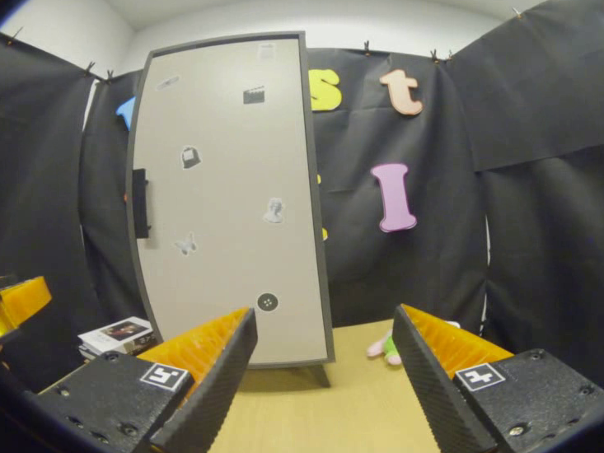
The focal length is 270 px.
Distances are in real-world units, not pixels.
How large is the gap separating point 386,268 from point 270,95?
0.870 meters

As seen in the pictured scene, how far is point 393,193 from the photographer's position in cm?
101.1

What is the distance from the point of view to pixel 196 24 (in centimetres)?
112.9

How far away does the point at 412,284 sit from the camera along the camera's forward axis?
1.041 metres

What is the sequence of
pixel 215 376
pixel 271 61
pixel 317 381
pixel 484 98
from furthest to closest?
pixel 484 98 → pixel 317 381 → pixel 271 61 → pixel 215 376

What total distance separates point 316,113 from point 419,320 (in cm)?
109.1

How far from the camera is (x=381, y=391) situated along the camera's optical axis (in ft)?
1.644

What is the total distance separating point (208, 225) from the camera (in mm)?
466

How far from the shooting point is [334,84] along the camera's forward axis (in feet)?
3.339

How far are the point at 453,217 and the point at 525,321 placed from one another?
653 millimetres

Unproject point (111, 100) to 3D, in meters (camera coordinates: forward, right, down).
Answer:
(0.942, -1.008, -0.702)

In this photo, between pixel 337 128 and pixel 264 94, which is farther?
pixel 337 128

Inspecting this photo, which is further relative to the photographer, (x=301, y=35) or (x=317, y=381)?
(x=317, y=381)

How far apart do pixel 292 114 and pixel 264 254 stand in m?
0.306

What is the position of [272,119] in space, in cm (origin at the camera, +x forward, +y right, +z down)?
(46.0, -5.9, -22.8)

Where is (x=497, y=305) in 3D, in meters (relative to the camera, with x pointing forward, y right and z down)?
(0.943, 0.903, 0.450)

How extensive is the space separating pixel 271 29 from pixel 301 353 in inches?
66.50

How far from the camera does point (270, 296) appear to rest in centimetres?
48.0

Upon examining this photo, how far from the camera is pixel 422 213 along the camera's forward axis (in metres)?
1.018

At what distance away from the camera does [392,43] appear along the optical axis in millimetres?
1041

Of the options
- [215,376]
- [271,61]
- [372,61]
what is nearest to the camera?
[215,376]

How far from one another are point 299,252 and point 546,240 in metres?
0.931

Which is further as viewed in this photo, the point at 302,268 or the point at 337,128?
the point at 337,128
